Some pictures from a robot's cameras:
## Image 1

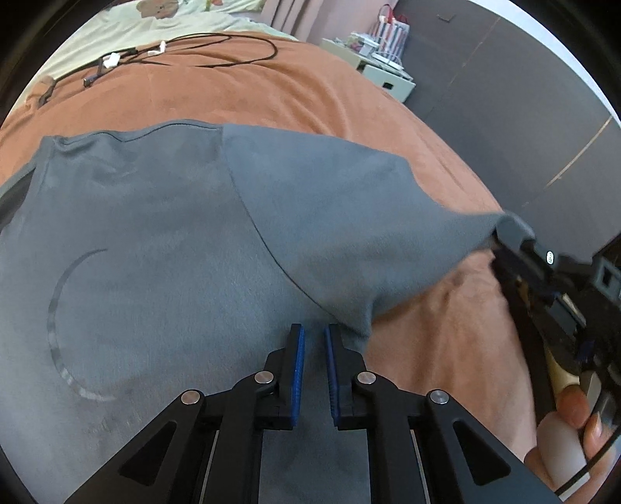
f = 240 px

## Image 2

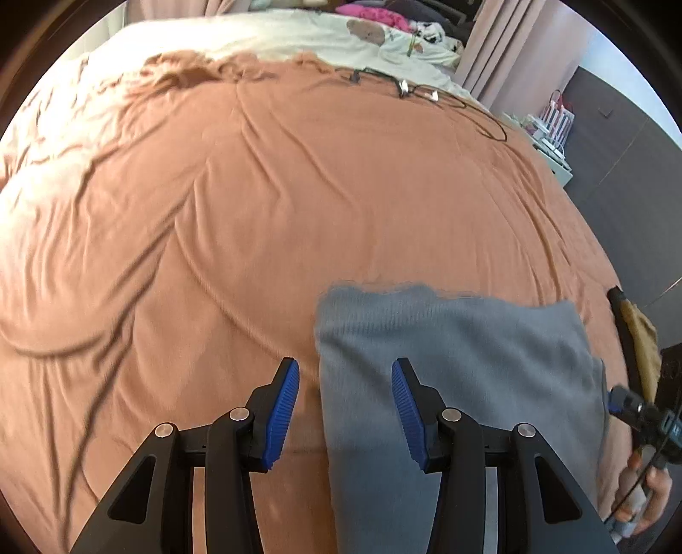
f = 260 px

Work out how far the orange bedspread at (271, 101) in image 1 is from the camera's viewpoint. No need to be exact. 21 centimeters
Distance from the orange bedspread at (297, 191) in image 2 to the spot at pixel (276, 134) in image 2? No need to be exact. 11 centimeters
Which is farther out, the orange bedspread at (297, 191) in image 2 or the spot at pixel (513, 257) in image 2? The spot at pixel (513, 257) in image 2
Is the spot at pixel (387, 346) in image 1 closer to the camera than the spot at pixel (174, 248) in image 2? Yes
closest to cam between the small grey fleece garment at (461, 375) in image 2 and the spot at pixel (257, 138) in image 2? The small grey fleece garment at (461, 375) in image 2
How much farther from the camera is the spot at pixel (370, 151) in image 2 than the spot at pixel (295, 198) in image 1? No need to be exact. 12 centimeters
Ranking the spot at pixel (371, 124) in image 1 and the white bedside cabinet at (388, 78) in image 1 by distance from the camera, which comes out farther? The white bedside cabinet at (388, 78) in image 1
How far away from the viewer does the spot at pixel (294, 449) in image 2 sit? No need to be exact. 12 centimeters
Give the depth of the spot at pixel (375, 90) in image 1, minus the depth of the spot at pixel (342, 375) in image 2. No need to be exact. 16 centimeters
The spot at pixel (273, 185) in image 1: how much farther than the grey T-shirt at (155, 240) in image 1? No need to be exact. 4 centimeters
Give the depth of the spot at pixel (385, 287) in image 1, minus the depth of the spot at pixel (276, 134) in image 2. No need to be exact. -12 centimeters
